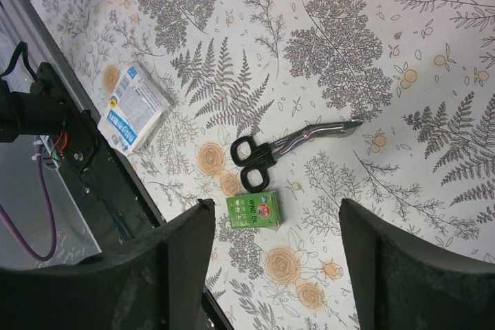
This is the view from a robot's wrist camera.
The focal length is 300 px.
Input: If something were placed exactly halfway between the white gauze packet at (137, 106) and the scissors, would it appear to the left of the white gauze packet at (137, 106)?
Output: no
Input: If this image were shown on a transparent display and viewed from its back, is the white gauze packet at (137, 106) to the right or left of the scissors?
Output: right
